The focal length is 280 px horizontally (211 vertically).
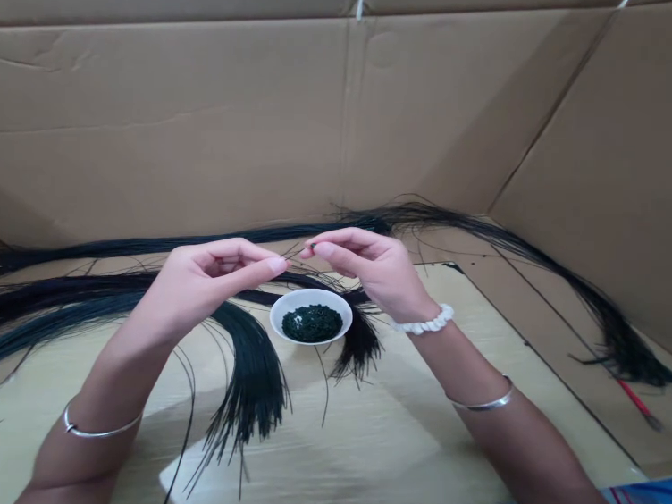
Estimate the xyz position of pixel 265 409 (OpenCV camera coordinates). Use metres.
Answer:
(-0.085, 0.254, 0.329)

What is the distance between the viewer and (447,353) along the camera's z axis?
25.5 cm

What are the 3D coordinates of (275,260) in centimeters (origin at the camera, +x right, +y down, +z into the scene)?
(-4.5, 0.9, 20.3)

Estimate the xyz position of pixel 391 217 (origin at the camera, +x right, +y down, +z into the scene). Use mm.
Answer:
(120, -101, 634)

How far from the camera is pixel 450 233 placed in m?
0.652

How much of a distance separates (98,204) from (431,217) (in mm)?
707

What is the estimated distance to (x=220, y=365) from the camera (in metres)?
0.369

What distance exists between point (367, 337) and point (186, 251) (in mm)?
324

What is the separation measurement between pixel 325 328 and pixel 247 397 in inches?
6.06

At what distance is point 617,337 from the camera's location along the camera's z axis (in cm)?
44.3

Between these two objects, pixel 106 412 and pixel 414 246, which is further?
pixel 414 246

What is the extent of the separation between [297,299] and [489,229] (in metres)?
0.493

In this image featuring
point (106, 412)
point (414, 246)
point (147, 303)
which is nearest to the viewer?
point (147, 303)

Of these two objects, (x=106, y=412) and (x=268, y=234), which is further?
(x=268, y=234)

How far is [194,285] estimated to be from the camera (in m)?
0.175

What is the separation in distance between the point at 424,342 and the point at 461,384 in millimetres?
56

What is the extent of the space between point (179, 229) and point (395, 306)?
21.15 inches

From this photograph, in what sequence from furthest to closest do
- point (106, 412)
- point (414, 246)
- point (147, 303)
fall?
point (414, 246) → point (106, 412) → point (147, 303)

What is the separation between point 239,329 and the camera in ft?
1.369

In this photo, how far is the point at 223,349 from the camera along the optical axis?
1.275 ft

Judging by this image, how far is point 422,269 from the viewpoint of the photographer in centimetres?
56.3

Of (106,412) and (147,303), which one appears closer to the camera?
(147,303)

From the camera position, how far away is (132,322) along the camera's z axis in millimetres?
169
